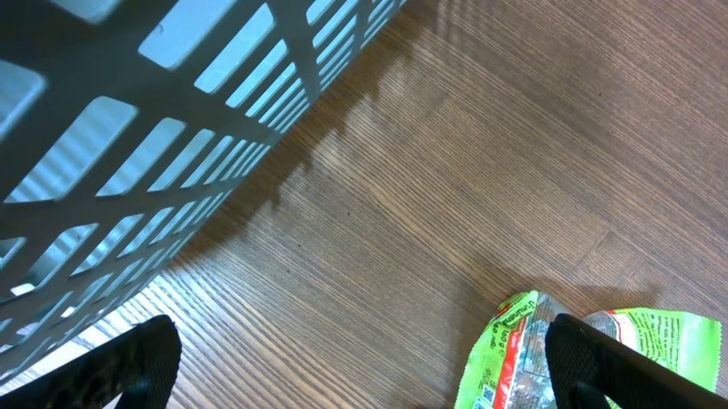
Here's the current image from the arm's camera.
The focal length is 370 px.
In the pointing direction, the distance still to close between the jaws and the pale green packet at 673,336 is 127 millimetres.
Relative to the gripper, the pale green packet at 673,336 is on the right.
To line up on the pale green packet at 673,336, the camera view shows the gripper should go down.
